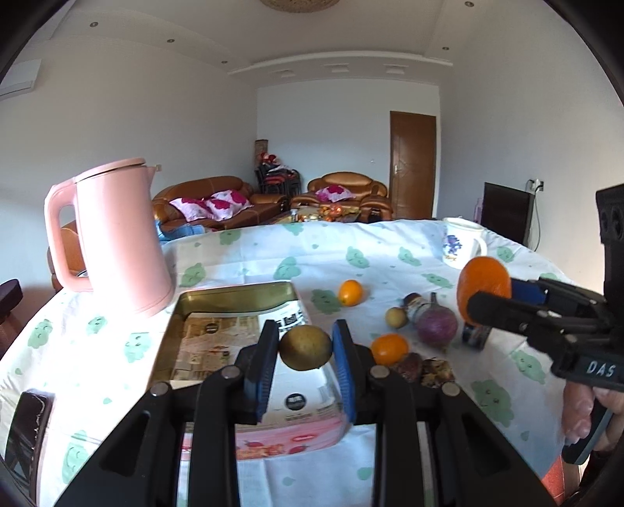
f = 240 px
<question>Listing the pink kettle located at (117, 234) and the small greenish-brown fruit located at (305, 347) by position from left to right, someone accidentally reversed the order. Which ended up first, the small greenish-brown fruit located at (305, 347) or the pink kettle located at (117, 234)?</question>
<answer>The small greenish-brown fruit.</answer>
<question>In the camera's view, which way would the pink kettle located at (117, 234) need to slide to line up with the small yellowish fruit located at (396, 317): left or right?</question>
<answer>Right.</answer>
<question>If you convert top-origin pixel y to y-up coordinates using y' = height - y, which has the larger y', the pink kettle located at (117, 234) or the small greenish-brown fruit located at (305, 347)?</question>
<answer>The pink kettle.</answer>
